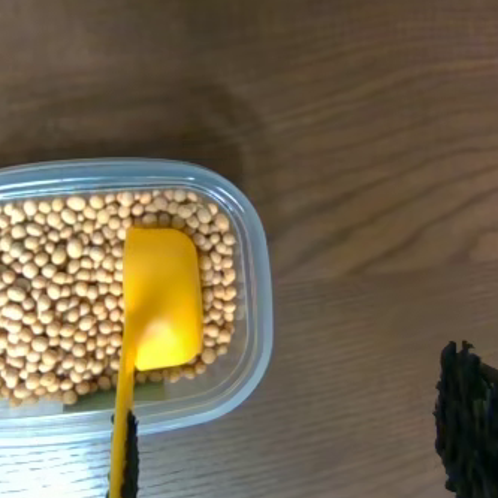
Would it be wrong to deny that the scoop at x=160, y=299 is to the left of the beans at x=35, y=299, from the camera's perspective?
no
To move the beans at x=35, y=299 away from the middle of the image, do I slide it right or left?
left
